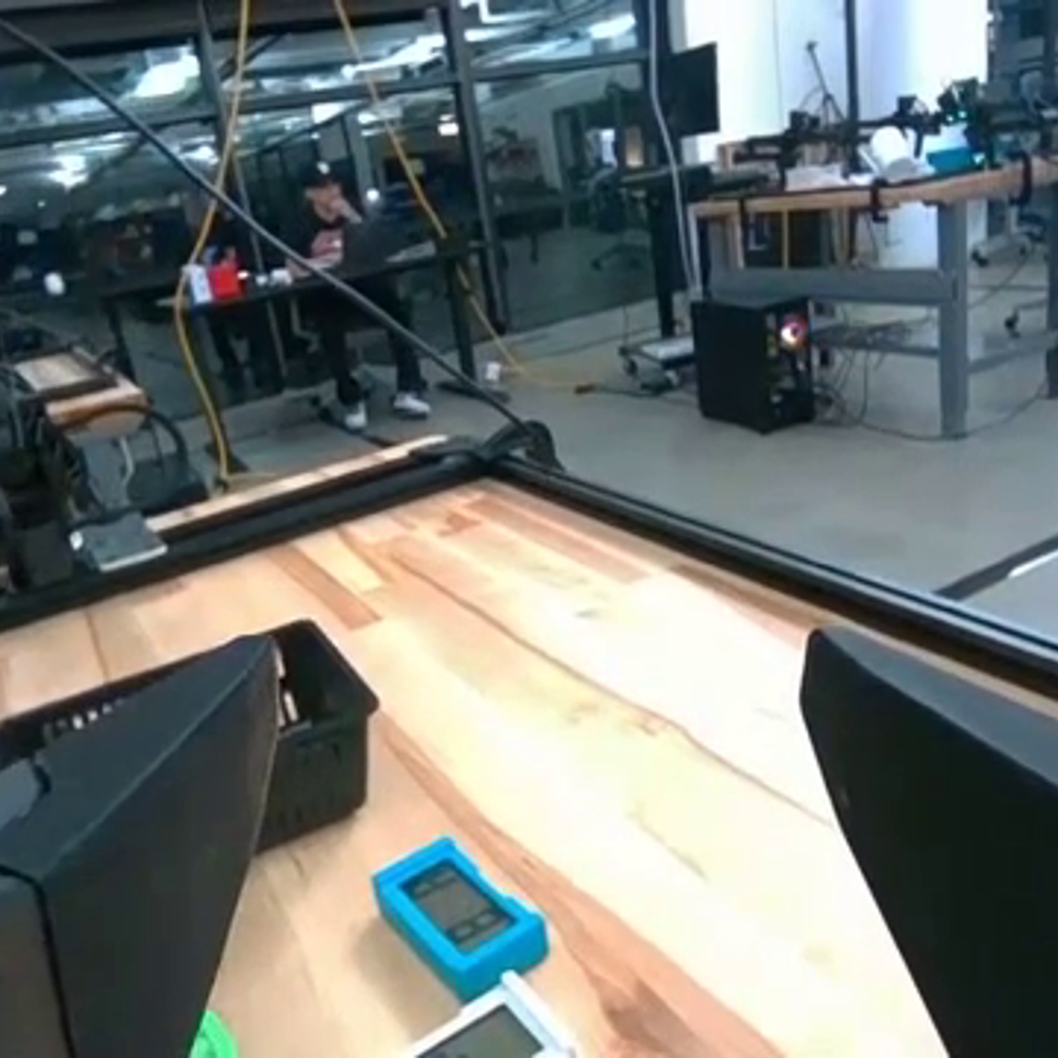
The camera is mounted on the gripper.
How far from the camera would you say the blue clock near [474, 936] is? Tell me briefly.
The range from the camera to the blue clock near [474, 936] is 0.321 m.

In the real world, how wide is the blue clock near [474, 936]? Tell me briefly.
To fit around the blue clock near [474, 936], the fingers should spread 0.035 m.

